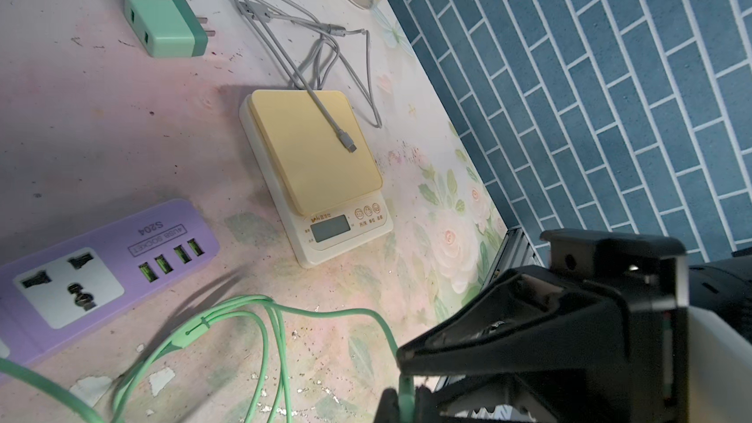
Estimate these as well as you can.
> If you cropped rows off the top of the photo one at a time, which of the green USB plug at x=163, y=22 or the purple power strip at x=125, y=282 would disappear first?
The green USB plug
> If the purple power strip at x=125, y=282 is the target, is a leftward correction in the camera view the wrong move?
No
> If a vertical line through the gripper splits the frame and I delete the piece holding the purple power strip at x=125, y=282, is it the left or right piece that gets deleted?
Left
